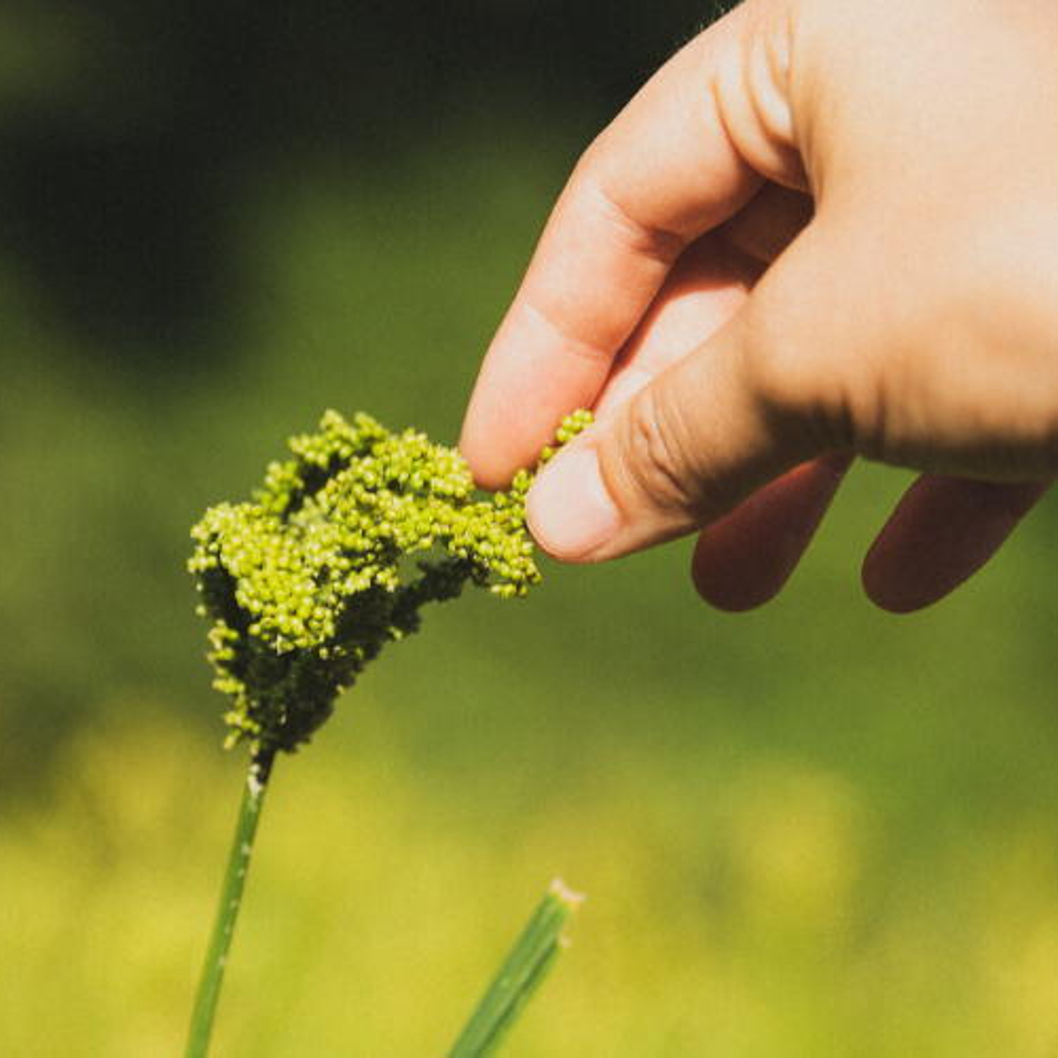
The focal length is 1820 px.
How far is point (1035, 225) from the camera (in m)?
0.310
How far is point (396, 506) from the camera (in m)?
0.308
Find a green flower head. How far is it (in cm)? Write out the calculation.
Position in the image: (348, 563)
Edges: (212, 680), (580, 411)
Span in the image = √((580 - 212)² + (680 - 411)²) = 456 px
Actual span ≈ 7.7 cm
Distance from the camera = focal length · actual span / span in the image = 1820 · 7.7 / 456 = 30.7 cm
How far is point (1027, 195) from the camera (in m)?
0.312
